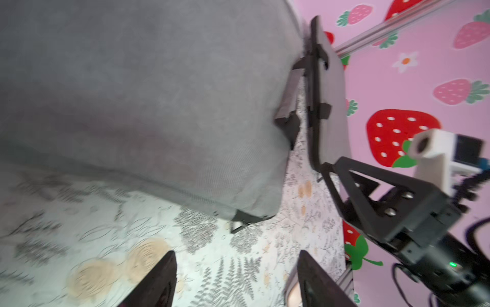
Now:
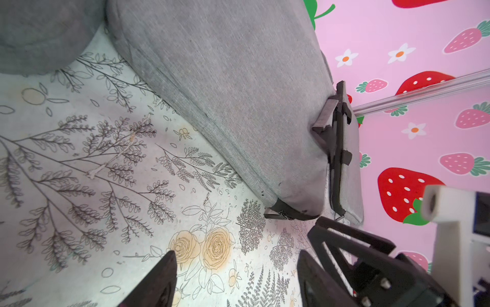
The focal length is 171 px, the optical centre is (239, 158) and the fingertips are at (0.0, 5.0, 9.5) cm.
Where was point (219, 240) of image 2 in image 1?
[151, 252]
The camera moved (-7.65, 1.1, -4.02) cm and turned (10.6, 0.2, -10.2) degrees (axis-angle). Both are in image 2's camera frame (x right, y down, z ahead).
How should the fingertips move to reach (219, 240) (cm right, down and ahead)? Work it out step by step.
In image 1: (151, 252)
Lens distortion: small
Corrected for the turn = (151, 252) rotated by (-10.6, -0.2, 10.2) degrees = (119, 278)
Shift in x = 119 − 219 = -100 px
Pixels from centre = 119 − 239 = -120 px
Depth = (focal length × move right − pixels from centre × move ahead) / shift = (171 × (-7.65) − (-120) × (-4.02)) / (-100) = (-1308.15 − 482.4) / (-100) = -1790.55 / (-100) = 17.9 cm
Right of the camera ≈ -2.0 cm
Down from the camera ≈ 8.0 cm
Offset = (right, down, depth) − fingertips = (-2.0, 8.0, 17.9) − (0.0, 5.0, 9.5) = (-2.0, 3.0, 8.4) cm
Is that point where the fingertips would close? no
